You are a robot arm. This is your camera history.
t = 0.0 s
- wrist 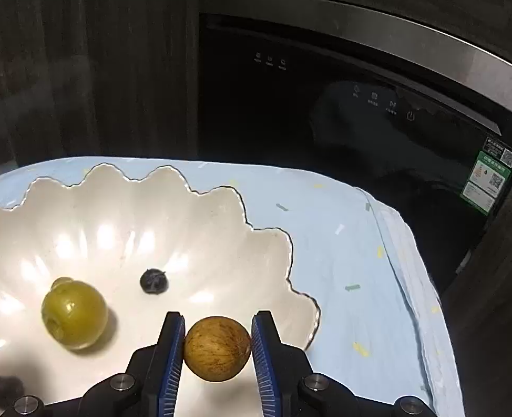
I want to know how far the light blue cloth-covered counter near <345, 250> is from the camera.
Roughly 12.0in
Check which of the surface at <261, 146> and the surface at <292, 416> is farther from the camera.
The surface at <261, 146>
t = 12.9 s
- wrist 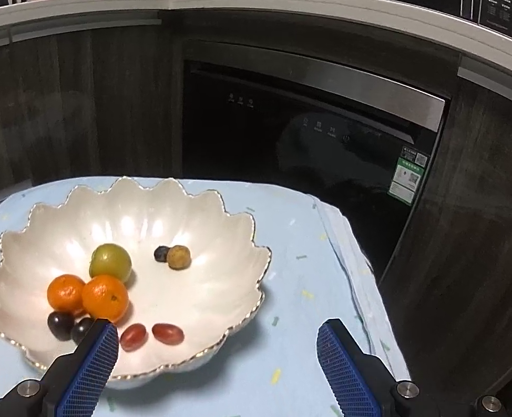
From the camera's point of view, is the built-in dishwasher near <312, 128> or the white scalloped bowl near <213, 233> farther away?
The built-in dishwasher
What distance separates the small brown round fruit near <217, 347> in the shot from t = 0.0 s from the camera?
Roughly 3.9in
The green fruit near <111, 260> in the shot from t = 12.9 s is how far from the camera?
Roughly 11.6in
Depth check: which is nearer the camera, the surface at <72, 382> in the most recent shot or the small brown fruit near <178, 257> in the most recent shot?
The surface at <72, 382> in the most recent shot
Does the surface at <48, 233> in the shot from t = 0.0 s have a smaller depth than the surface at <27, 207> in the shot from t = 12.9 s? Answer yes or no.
Yes
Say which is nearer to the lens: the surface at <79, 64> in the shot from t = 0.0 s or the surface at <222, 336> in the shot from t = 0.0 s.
The surface at <222, 336> in the shot from t = 0.0 s
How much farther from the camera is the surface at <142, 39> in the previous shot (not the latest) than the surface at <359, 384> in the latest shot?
18.3in
